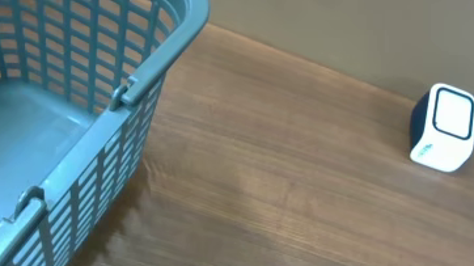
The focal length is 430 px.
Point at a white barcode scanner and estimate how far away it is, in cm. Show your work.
Position in the image: (445, 114)
Endpoints: (436, 168), (450, 86)
Span in the image = √((450 − 436)² + (168 − 86)²) = 83 px
Actual span ≈ 14.2 cm
Distance = focal length × actual span ÷ span in the image = 430 × 14.2 ÷ 83 = 73.6 cm
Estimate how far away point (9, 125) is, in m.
0.569
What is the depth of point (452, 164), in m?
0.713
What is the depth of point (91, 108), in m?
0.585
